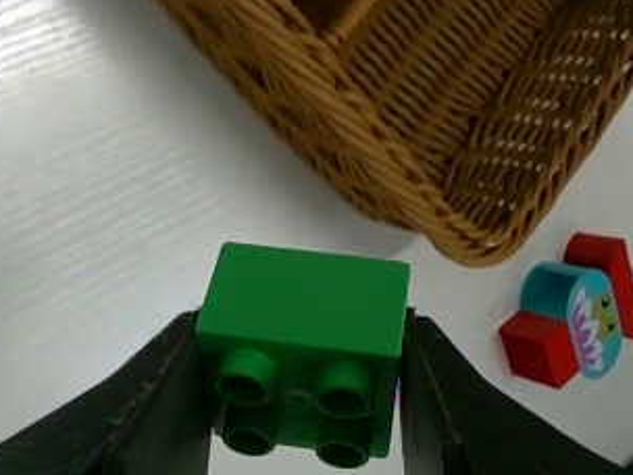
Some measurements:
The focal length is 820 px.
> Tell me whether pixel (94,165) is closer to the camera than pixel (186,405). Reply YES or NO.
NO
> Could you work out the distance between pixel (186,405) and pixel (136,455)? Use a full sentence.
Going straight from pixel (186,405) to pixel (136,455) covers 29 millimetres.
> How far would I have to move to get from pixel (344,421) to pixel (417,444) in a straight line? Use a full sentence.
The 3D distance between pixel (344,421) and pixel (417,444) comes to 28 millimetres.
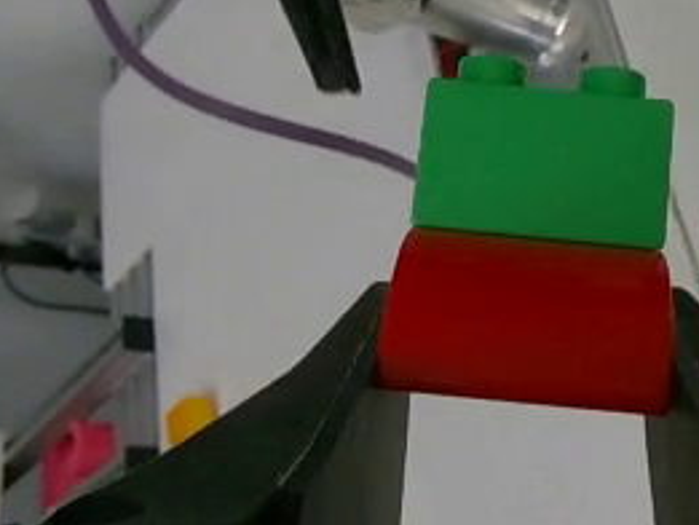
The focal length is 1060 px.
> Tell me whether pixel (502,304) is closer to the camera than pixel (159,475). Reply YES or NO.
NO
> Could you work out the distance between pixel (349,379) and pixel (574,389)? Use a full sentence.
Going straight from pixel (349,379) to pixel (574,389) covers 23 millimetres.
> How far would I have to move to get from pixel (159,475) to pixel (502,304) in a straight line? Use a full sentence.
The 3D distance between pixel (159,475) and pixel (502,304) comes to 42 millimetres.
